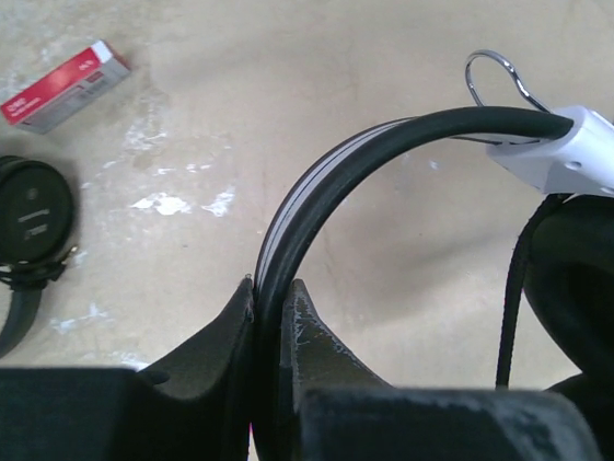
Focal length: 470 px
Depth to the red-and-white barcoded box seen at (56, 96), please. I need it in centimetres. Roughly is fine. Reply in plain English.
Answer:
Judging by eye, the red-and-white barcoded box seen at (56, 96) is 29 centimeters from the camera.
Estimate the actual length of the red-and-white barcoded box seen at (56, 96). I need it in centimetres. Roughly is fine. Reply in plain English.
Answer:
Measured along its longest side, the red-and-white barcoded box seen at (56, 96) is about 8 centimeters.
